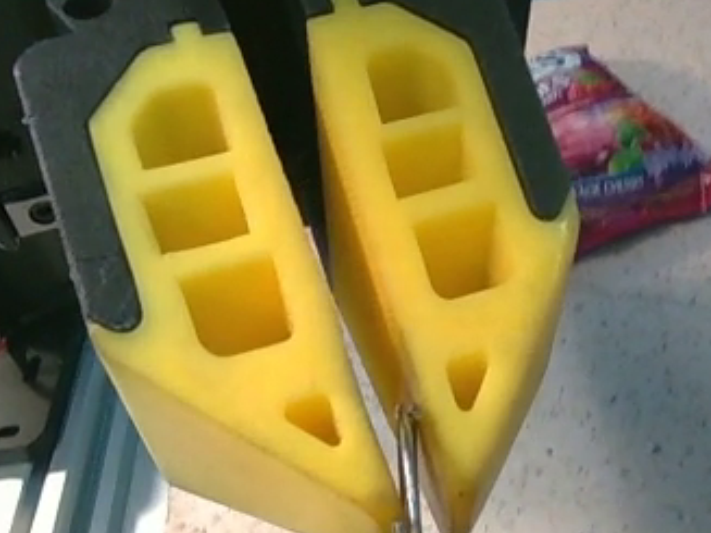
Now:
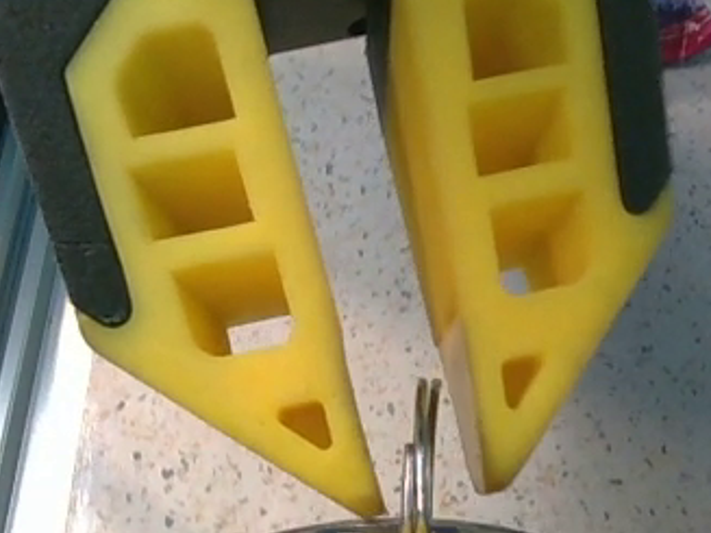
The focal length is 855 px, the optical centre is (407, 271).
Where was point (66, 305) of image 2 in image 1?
[133, 527]
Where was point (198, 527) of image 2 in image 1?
out of view
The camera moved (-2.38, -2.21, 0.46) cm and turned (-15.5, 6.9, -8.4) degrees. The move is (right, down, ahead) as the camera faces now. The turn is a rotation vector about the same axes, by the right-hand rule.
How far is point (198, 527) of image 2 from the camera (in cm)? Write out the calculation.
Same point in image 1: out of view, so can't triangulate
Estimated depth ≈ 27.9 cm
